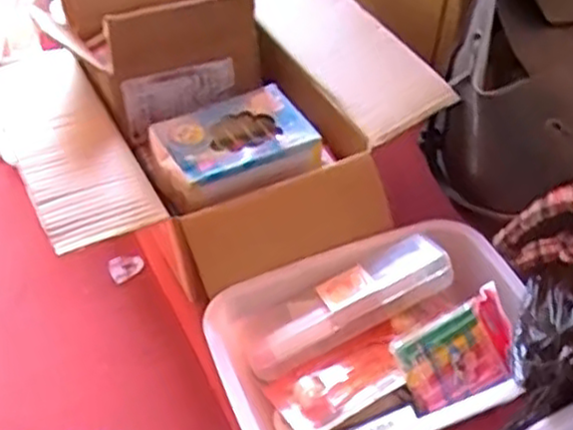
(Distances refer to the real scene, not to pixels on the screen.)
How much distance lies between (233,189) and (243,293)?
4.12 inches

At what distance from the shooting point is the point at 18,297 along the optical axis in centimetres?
114.0

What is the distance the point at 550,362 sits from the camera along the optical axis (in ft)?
1.783

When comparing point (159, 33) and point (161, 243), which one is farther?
point (159, 33)

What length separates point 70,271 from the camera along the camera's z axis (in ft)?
3.658

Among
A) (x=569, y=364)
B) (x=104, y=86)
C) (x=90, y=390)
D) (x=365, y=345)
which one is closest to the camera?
(x=569, y=364)

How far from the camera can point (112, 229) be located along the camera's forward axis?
69.3 centimetres

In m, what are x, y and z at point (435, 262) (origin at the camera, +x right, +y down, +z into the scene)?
(0.144, 0.047, 0.704)

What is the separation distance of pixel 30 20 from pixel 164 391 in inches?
26.02

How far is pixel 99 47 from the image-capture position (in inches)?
36.56

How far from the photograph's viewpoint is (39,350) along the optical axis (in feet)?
3.623

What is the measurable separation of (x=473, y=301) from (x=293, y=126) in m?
0.280

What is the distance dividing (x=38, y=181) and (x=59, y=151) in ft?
0.176

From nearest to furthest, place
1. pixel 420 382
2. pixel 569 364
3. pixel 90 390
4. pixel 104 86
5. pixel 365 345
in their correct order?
pixel 569 364 < pixel 420 382 < pixel 365 345 < pixel 104 86 < pixel 90 390

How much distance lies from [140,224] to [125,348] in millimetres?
368

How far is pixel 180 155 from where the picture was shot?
785 millimetres

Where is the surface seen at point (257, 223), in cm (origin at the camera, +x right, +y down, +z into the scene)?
(-2.8, 1.0, 73.9)

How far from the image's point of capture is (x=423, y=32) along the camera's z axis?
1244 mm

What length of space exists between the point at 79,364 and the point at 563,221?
0.704 metres

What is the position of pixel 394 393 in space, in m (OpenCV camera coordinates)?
(0.097, 0.161, 0.647)

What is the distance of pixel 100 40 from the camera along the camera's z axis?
0.910 m

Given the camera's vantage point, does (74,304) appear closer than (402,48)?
No

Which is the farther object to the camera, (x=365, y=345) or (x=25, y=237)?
(x=25, y=237)
